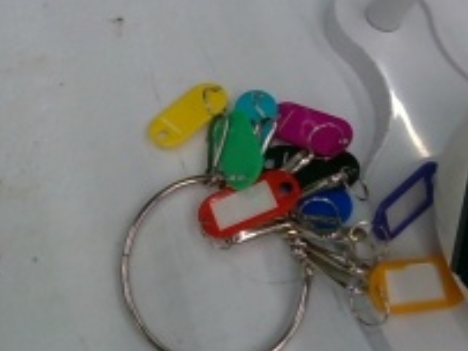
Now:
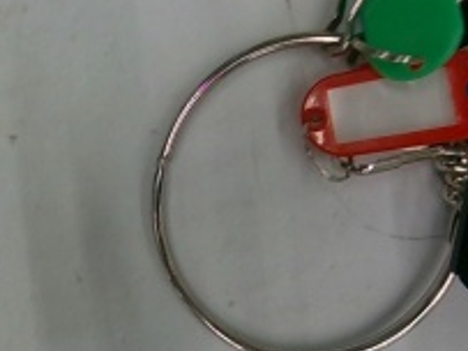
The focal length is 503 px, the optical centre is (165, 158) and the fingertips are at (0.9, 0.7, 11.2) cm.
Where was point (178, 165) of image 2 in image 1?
[134, 259]
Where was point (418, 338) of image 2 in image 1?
[301, 347]
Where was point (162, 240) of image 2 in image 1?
[130, 305]
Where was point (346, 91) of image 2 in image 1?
[220, 201]
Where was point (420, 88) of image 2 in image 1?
[257, 193]
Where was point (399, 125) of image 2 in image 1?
[250, 213]
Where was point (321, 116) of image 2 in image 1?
[210, 217]
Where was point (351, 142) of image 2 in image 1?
[228, 227]
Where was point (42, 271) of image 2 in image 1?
[57, 338]
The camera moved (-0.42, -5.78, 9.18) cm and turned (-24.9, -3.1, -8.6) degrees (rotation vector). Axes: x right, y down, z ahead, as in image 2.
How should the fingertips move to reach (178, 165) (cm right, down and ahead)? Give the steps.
Match in image 1: (134, 259)
Lens distortion: small
Without the rotation = (134, 259) rotated by (24.9, 3.1, 8.6) degrees = (163, 34)
Disparity in y = 34 - 165 = -131 px
Pixels from centre = 34 - 158 = -124 px
Depth = (focal length * move down - pixels from centre * move ahead) / disparity = (503 * (-5.78) - (-124) * 9.18) / (-131) = (-2907.34 - (-1138.32)) / (-131) = -1769.02 / (-131) = 13.5 cm
Right of the camera = (x - centre x) * depth / focal length = (178 - 165) * 13.5 / 503 = 0.3 cm
Down from the camera = (y - centre y) * depth / focal length = (165 - 158) * 13.5 / 503 = 0.2 cm
From the fingertips = (right, down, depth) - fingertips = (0.3, 0.2, 13.5) - (0.9, 0.7, 11.2) = (-0.6, -0.5, 2.3) cm
Between the fingers? no
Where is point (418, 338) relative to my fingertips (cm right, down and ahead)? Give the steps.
Match in image 1: (301, 347)
Lens distortion: small
Without the rotation = (301, 347) rotated by (24.9, 3.1, 8.6) degrees = (308, 141)
Disparity in y = 141 - 338 = -197 px
Pixels from centre = 141 - 158 = -17 px
Depth = (focal length * move down - pixels from centre * move ahead) / disparity = (503 * (-5.78) - (-17) * 9.18) / (-197) = (-2907.34 - (-156.06)) / (-197) = -2751.28 / (-197) = 14.0 cm
Right of the camera = (x - centre x) * depth / focal length = (418 - 165) * 14.0 / 503 = 7.0 cm
Down from the camera = (y - centre y) * depth / focal length = (338 - 158) * 14.0 / 503 = 5.0 cm
From the fingertips = (right, down, depth) - fingertips = (7.0, 5.0, 14.0) - (0.9, 0.7, 11.2) = (6.1, 4.3, 2.8) cm
Between the fingers? no
